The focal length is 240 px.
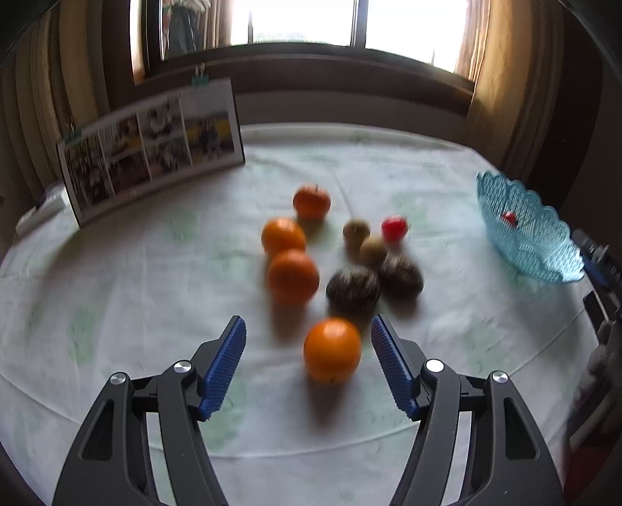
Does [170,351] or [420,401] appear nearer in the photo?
[420,401]

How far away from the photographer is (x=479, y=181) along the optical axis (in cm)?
25.5

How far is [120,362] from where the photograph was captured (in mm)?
133

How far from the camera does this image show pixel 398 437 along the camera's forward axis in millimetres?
116

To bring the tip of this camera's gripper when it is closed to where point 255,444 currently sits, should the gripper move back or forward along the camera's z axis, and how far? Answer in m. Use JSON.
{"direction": "back", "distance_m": 0.019}

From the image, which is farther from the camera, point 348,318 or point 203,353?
point 348,318

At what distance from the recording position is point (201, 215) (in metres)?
0.254

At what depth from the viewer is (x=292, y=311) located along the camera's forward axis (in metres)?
0.180

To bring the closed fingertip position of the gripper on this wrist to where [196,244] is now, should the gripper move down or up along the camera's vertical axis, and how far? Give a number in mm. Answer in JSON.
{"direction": "up", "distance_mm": 48}

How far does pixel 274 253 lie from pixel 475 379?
16.5cm

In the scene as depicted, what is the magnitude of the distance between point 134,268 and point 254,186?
177 mm

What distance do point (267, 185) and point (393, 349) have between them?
0.856 ft

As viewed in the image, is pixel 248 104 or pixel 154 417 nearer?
pixel 154 417

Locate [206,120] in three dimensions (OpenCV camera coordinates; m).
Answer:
(-0.147, -0.197, 0.281)

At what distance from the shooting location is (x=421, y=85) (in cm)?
58.7

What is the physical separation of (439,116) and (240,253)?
87.3 cm

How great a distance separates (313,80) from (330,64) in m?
0.076

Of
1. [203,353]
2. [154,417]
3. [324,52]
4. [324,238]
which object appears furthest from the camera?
[324,52]

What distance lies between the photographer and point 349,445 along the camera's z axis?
0.115 metres

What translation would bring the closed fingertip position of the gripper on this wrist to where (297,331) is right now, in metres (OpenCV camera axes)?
(-0.008, 0.019, 0.038)

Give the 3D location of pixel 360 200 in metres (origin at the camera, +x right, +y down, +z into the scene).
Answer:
(0.064, -0.069, 0.283)

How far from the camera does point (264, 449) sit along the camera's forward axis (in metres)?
0.110

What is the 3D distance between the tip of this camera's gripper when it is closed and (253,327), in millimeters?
58

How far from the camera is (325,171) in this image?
0.327 m

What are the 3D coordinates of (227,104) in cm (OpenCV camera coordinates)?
(-11.8, -22.3, 28.5)

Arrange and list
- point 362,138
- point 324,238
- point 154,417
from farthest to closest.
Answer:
point 362,138
point 324,238
point 154,417

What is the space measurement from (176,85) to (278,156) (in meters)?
0.500
